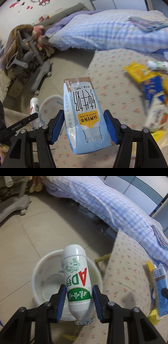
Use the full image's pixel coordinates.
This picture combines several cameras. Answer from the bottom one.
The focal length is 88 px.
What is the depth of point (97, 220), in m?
0.867
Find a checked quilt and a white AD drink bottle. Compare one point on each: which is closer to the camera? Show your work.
Checked quilt: pixel (111, 207), depth: about 46.7 cm
White AD drink bottle: pixel (77, 275), depth: about 11.0 cm
Comparison: 11.0 < 46.7
Answer: white AD drink bottle
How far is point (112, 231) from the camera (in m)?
0.856
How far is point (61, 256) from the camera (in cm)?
25.5
